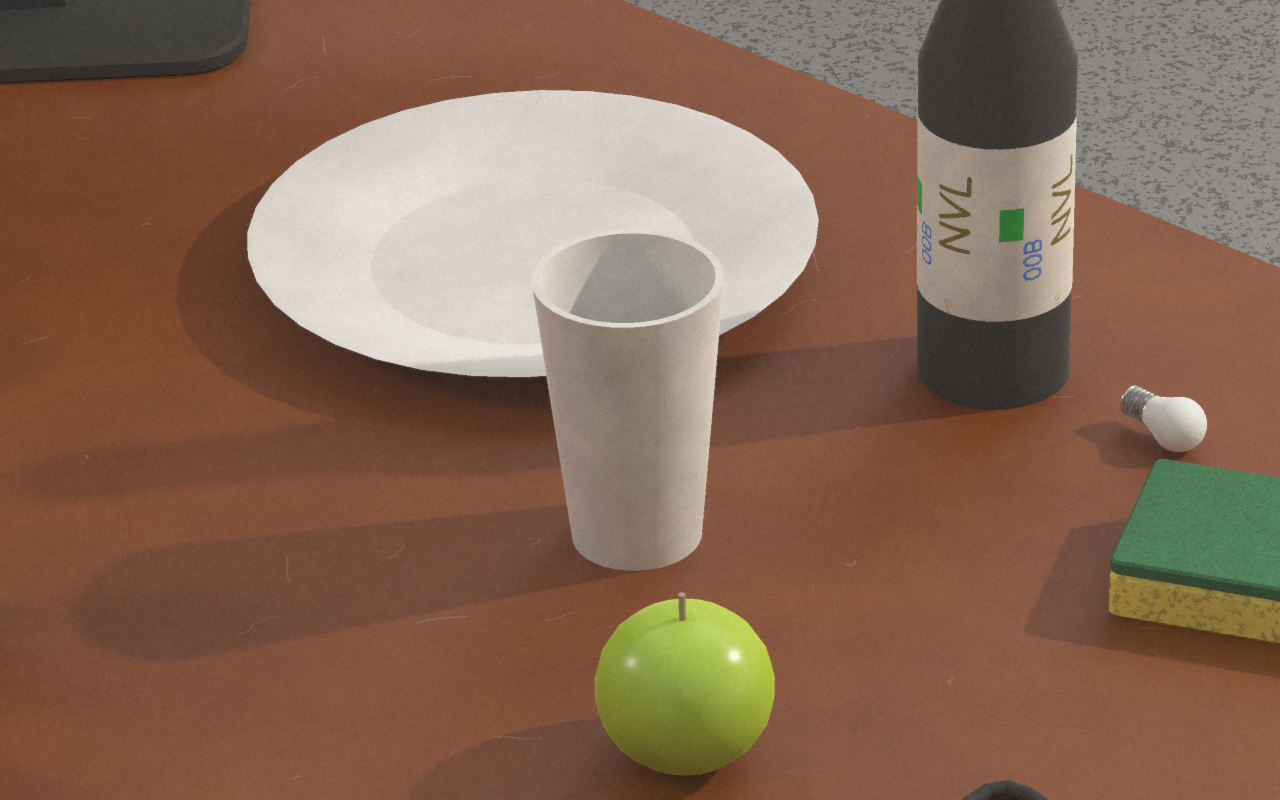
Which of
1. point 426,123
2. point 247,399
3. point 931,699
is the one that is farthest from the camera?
point 426,123

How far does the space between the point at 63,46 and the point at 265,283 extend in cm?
25.2

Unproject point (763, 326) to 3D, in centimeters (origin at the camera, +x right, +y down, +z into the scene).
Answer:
(4.9, -2.9, 177.6)

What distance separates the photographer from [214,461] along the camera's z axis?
5.590 feet

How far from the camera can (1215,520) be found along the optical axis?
160.4cm

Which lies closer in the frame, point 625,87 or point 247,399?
point 247,399

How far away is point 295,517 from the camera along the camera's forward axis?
1669mm

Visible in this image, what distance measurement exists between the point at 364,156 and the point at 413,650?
1.116 ft

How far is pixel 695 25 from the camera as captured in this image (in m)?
3.59

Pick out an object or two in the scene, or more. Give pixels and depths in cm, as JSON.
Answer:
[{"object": "bulb", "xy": [1167, 418], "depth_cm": 167.8}, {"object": "plate", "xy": [493, 197], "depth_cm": 186.3}]

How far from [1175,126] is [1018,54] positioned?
1.80 meters

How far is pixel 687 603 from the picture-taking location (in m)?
1.52

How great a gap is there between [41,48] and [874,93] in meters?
1.57

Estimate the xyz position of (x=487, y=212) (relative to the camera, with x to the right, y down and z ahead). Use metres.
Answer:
(-0.064, -0.078, 1.852)

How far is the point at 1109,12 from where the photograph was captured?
3583 millimetres

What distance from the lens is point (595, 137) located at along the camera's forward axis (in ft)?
6.19

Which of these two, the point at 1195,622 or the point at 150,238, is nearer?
the point at 1195,622

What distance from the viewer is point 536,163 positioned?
1881 mm
